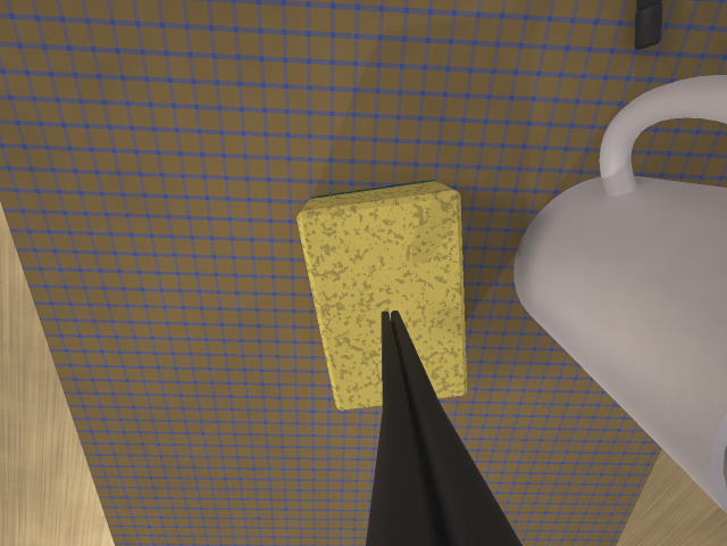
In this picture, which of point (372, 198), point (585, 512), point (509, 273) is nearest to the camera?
point (372, 198)

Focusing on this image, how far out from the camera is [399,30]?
0.449 feet

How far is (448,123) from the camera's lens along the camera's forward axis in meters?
0.149

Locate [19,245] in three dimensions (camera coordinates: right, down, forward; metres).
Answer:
(-0.165, -0.013, 0.166)

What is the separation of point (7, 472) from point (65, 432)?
57 mm

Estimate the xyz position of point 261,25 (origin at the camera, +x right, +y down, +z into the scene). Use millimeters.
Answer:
(-40, -97, 135)

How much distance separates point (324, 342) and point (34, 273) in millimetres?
152

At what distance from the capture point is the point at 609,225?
12.3cm

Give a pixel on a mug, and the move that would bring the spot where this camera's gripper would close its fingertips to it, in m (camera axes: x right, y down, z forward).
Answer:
(643, 284), offset (0.071, -0.015, -0.026)

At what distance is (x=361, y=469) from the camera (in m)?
0.223

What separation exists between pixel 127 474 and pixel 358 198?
0.234 metres

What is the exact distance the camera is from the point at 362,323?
0.140m

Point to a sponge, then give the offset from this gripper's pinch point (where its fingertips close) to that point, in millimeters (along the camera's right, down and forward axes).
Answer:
[389, 272], offset (0, -19, 7)

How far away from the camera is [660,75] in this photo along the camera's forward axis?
14.4 centimetres

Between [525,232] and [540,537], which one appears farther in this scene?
[540,537]

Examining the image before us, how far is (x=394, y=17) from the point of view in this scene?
0.444 ft

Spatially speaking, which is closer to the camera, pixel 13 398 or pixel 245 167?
pixel 245 167

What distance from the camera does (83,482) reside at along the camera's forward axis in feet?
0.735

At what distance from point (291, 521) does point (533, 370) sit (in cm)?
19.3
